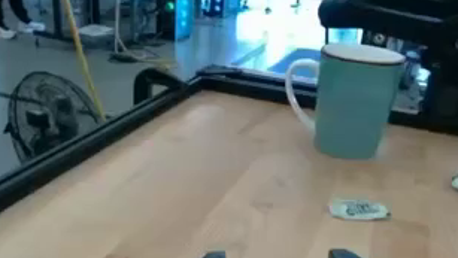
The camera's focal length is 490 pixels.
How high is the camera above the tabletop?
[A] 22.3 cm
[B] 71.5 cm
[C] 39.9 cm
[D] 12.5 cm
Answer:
[A] 22.3 cm
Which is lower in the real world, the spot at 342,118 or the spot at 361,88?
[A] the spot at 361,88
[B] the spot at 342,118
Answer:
[B] the spot at 342,118
